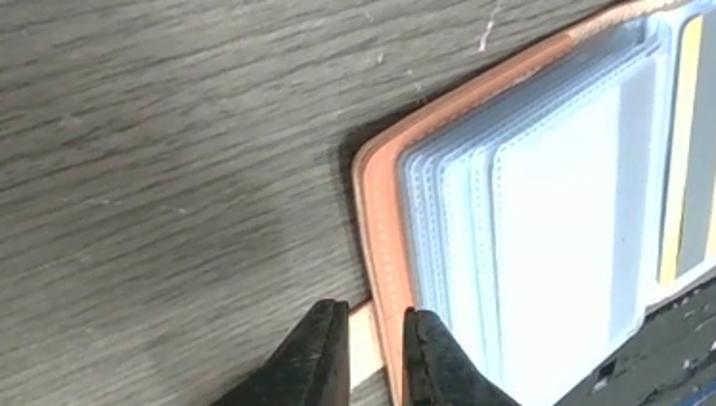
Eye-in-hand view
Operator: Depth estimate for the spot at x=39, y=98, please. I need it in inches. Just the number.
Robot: 4.8
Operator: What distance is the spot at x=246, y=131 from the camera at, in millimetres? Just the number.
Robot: 144
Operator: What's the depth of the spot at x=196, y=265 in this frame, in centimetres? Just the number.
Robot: 15.1
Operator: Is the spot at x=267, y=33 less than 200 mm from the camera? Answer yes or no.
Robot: Yes.
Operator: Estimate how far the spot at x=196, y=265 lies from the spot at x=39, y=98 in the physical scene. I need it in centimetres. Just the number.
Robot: 4.3
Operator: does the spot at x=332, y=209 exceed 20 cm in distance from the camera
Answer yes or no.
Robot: No.
